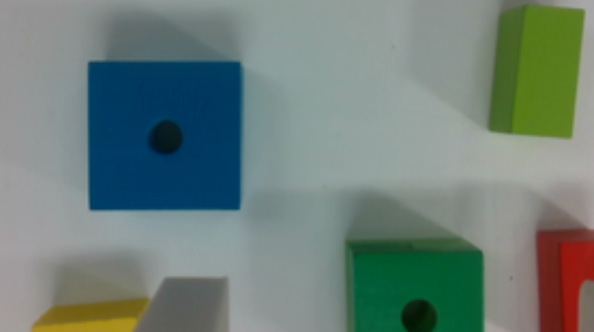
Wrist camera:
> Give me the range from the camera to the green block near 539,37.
301 mm
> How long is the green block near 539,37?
57 mm
